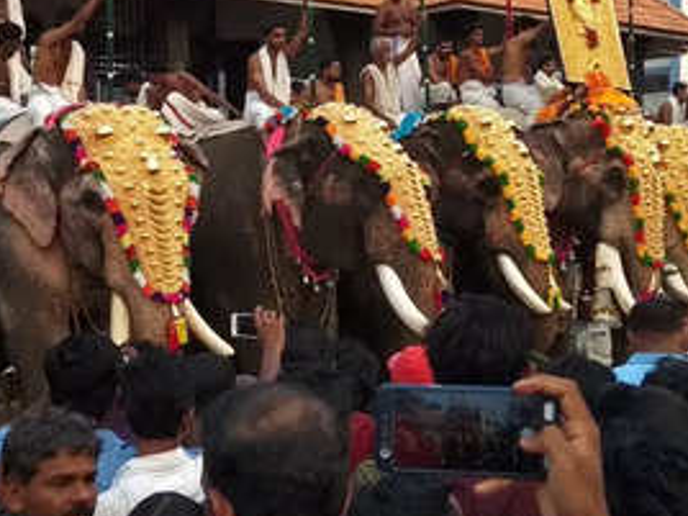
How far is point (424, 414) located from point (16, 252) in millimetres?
5814

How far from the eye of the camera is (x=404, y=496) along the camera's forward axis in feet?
9.43

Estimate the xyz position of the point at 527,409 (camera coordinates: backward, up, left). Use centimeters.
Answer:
(-233, -24, -29)

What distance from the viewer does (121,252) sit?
304 inches

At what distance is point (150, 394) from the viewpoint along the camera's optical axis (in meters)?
4.09

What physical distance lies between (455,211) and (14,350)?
10.9ft

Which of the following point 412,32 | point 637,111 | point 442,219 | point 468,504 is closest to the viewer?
point 468,504

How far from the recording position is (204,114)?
1142cm

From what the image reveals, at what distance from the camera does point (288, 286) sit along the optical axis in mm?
9239

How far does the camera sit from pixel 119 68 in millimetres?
14722

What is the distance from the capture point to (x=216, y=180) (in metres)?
9.77

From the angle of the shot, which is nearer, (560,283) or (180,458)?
(180,458)

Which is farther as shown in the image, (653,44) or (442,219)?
(653,44)

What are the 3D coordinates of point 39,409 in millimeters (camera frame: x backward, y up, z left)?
(-3721, -375, 755)

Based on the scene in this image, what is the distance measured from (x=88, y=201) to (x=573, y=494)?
599 cm

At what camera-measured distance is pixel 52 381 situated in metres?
5.09

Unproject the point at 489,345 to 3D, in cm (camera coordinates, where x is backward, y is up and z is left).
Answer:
(-413, -24, -40)

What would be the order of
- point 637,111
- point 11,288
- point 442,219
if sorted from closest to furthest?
point 11,288, point 442,219, point 637,111

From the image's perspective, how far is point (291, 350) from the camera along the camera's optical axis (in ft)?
18.3

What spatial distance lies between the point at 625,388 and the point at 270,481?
5.71 feet

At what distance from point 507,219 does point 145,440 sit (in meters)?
5.79

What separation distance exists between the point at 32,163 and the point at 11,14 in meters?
2.91
